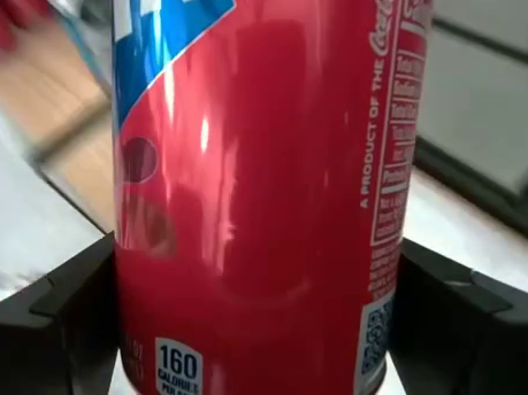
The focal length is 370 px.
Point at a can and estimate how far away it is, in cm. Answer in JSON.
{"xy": [270, 177], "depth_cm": 6.4}
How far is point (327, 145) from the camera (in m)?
0.063
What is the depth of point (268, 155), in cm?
6.3
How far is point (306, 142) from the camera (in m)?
0.063
